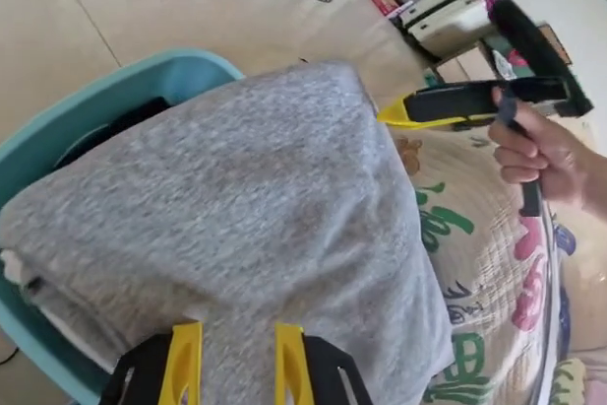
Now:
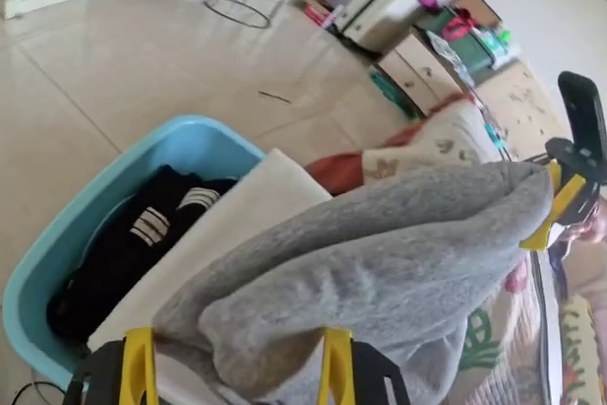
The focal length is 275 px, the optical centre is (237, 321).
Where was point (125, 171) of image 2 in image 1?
[105, 92]
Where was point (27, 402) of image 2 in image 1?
out of view
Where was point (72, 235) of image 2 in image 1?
[33, 149]
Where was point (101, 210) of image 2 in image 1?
[73, 129]
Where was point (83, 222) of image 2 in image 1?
[47, 138]
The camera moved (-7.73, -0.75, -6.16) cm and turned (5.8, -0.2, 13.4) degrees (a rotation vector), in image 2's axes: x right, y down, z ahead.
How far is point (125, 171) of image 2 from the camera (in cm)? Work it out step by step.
In image 1: (105, 92)
Lens distortion: too large to triangulate
Depth by eye ~ 37.3 cm
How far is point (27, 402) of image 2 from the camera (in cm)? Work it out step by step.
In image 1: out of view, so can't triangulate
Depth by eye ~ 54.3 cm
